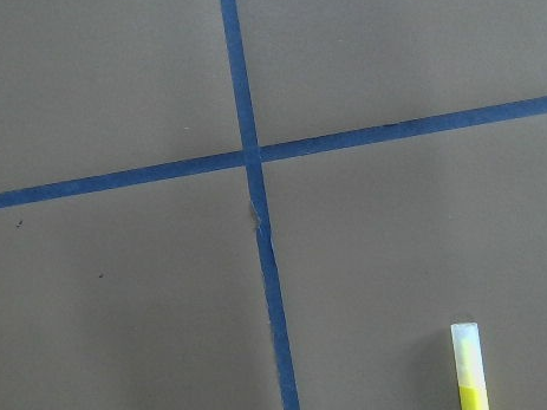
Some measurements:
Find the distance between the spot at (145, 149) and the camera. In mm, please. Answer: 354mm
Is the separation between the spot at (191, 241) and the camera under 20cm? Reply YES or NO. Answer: NO
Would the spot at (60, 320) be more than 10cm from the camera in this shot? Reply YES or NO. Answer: YES
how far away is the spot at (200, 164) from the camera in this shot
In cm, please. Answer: 35.1cm
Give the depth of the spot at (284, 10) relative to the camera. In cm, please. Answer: 34.9cm
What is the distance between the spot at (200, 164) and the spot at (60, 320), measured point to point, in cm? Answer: 13.7cm
